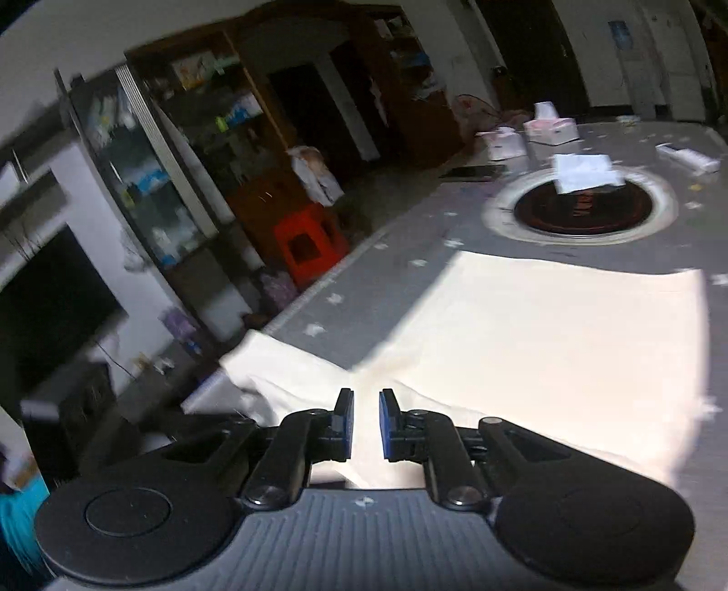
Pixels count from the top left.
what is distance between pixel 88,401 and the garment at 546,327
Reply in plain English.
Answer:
33.8 centimeters
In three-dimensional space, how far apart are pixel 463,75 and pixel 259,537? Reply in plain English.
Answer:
449.7 centimeters
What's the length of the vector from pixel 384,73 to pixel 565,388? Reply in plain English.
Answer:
Roughly 394.6 centimeters in a straight line.
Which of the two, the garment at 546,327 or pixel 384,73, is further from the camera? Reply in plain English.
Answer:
Pixel 384,73 is further.
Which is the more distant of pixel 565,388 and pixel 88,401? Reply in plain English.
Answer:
Looks like pixel 565,388.
